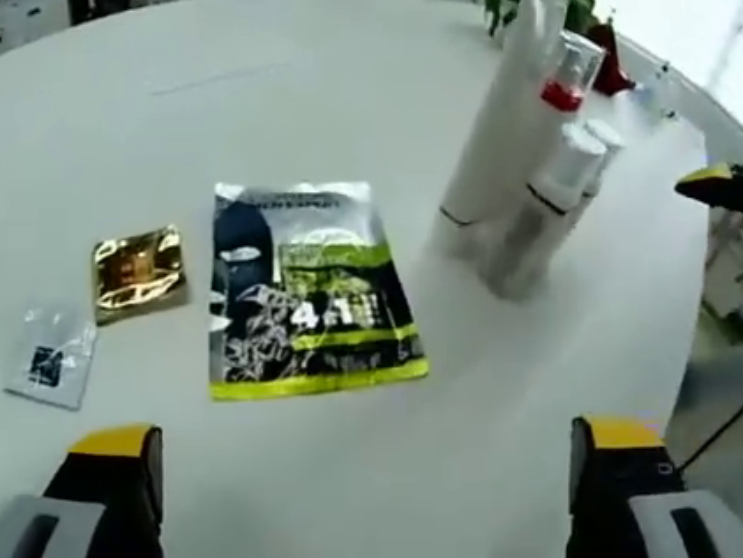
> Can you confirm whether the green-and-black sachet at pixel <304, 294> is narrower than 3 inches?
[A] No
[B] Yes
A
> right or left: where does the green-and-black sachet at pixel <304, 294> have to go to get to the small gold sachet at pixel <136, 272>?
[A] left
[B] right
A
